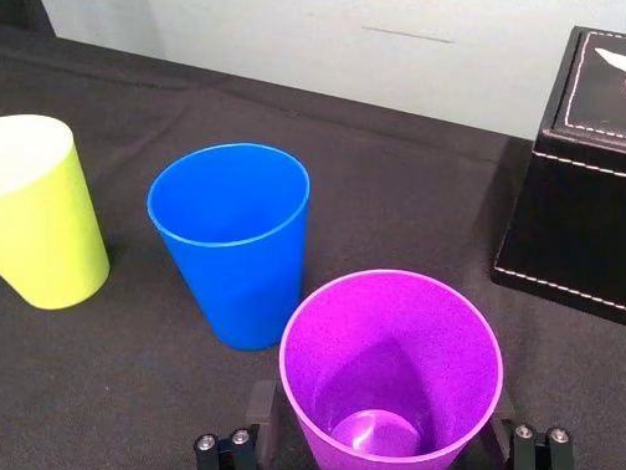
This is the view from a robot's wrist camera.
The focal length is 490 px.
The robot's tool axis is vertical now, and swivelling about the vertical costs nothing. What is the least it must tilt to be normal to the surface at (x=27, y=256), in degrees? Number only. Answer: 82
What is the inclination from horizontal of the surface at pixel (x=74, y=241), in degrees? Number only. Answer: 83
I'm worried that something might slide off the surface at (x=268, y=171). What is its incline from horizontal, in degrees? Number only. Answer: 79
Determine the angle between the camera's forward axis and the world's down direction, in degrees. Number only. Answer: 46
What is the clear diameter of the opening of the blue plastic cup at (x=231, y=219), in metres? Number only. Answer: 0.060
